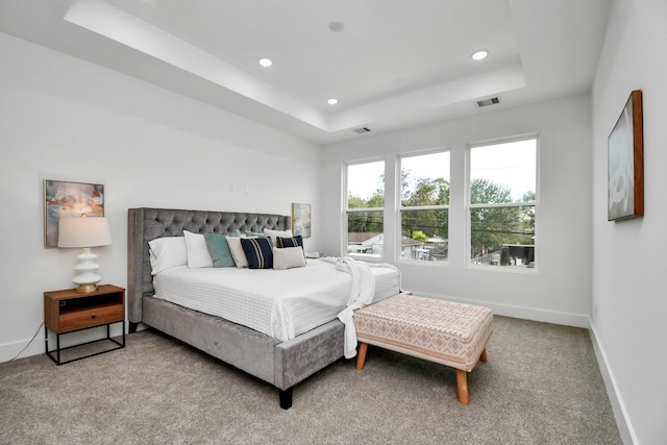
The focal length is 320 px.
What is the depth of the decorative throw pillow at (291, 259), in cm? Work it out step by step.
Endpoints: (273, 258), (305, 258)
Actual size: about 34.4 cm
Size in the image = 305 - 273 = 32 px
Distance from the camera = focal length * actual size / size in the image = 320 * 34.4 / 32 = 344.0 cm
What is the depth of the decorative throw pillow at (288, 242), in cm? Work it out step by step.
Endpoints: (276, 241), (303, 241)
Actual size: about 31.5 cm
Size in the image = 303 - 276 = 27 px
Distance from the camera = focal length * actual size / size in the image = 320 * 31.5 / 27 = 373.3 cm
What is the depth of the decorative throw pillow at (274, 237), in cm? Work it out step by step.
Endpoints: (263, 234), (292, 235)
Actual size: about 37.6 cm
Size in the image = sqrt((292 - 263)^2 + (235 - 234)^2) = 29 px
Distance from the camera = focal length * actual size / size in the image = 320 * 37.6 / 29 = 414.9 cm
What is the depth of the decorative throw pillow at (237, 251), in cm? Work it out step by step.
Endpoints: (232, 236), (244, 267)
Actual size: about 36.0 cm
Size in the image = sqrt((244 - 232)^2 + (267 - 236)^2) = 33 px
Distance from the camera = focal length * actual size / size in the image = 320 * 36.0 / 33 = 349.1 cm
